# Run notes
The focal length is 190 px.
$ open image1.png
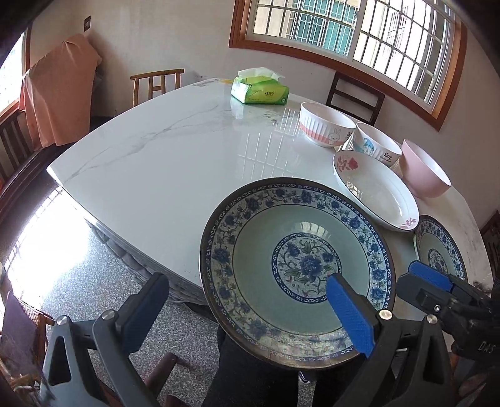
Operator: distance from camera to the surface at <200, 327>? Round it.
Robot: Somewhere near 0.70 m.
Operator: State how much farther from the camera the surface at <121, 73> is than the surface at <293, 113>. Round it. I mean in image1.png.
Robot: Looks like 0.70 m.
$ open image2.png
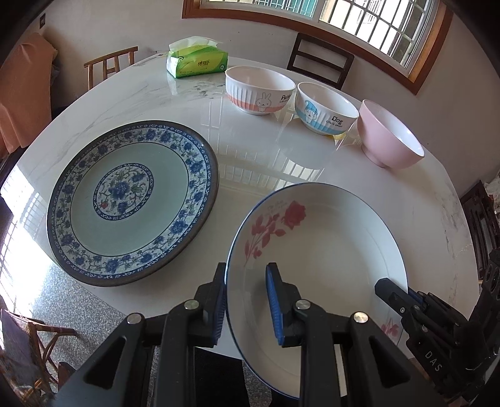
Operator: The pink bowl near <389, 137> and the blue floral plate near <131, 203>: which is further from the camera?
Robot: The farther one is the pink bowl.
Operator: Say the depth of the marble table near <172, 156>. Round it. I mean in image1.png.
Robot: Approximately 0.25 m.
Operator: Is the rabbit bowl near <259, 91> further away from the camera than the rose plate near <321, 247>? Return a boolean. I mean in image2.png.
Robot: True
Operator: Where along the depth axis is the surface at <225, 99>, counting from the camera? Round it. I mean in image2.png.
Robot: I'd estimate 0.30 m.
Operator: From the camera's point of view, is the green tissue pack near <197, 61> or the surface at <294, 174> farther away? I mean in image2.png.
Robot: The green tissue pack near <197, 61> is the farther one.
